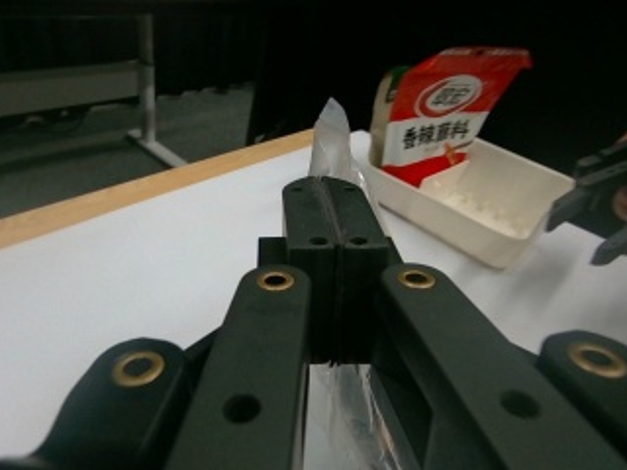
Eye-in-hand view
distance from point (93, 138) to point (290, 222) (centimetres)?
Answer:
221.1 cm
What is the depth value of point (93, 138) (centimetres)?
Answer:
198.6 cm
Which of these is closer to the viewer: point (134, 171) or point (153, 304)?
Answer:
Point (153, 304)
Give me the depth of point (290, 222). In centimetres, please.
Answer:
9.9 cm
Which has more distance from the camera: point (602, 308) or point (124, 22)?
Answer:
Point (124, 22)
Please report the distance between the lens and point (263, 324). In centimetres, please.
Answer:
6.7 cm
